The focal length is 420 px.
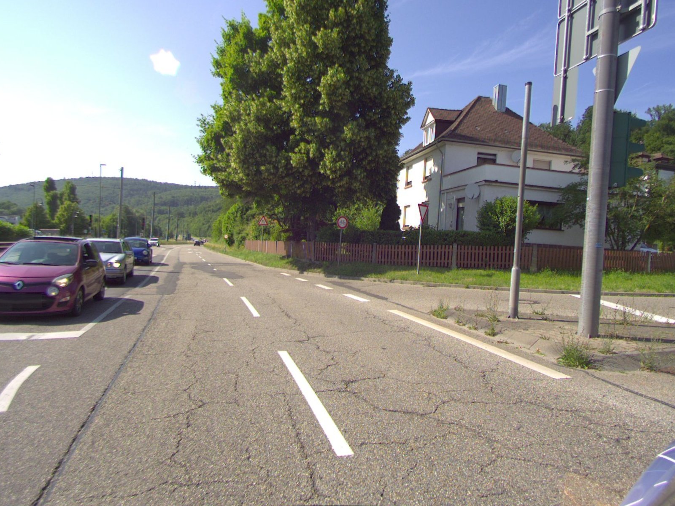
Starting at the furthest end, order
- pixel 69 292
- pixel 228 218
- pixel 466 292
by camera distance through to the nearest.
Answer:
pixel 228 218 → pixel 466 292 → pixel 69 292

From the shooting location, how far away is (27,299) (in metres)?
7.31

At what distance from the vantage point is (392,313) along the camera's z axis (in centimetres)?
892

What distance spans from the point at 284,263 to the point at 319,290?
1088 cm

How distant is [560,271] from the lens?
17.4 meters

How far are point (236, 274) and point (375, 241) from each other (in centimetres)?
659

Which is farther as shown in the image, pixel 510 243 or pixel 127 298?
pixel 510 243

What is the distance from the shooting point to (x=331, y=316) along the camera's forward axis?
337 inches

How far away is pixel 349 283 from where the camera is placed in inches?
599

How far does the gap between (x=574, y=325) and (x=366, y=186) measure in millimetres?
12995

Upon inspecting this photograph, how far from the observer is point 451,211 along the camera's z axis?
999 inches

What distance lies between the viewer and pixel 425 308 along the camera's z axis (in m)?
9.72

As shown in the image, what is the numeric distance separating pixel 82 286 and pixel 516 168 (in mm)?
20489

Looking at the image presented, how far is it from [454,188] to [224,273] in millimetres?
14164

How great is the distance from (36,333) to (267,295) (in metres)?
5.76

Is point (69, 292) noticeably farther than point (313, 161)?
No

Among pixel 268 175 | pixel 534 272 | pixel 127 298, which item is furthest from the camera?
pixel 268 175

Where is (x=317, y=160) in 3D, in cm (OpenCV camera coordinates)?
(-92, -401, 1889)

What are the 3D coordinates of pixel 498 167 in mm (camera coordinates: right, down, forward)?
(8345, -4285, 21787)

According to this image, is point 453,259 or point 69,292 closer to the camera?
point 69,292

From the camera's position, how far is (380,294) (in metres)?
12.1

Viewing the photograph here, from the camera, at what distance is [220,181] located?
21.3 metres

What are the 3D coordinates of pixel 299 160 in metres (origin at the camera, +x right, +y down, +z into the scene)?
(-1.68, -3.98, 18.61)
